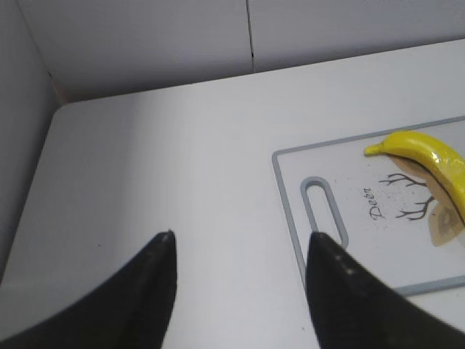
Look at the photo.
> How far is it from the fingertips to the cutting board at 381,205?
The cutting board at 381,205 is 0.391 meters away.
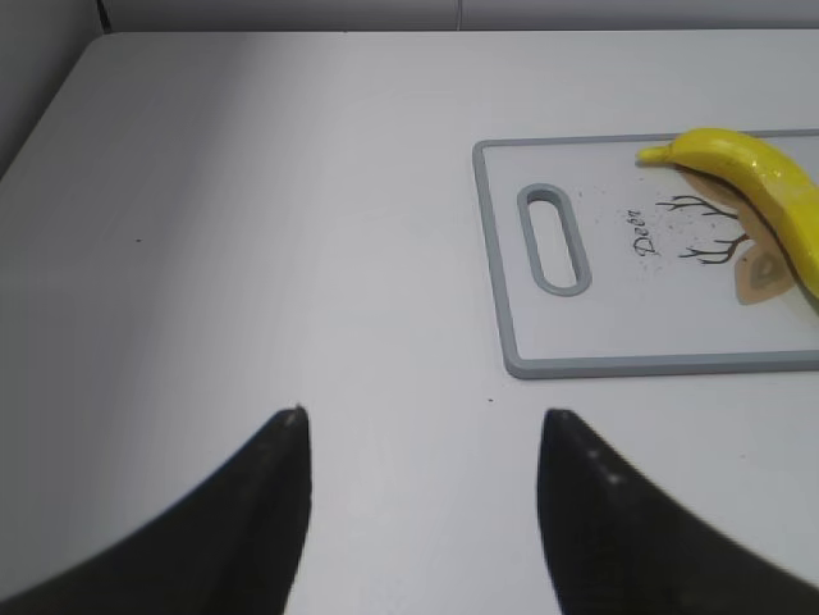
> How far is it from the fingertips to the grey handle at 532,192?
The grey handle at 532,192 is 0.398 meters away.
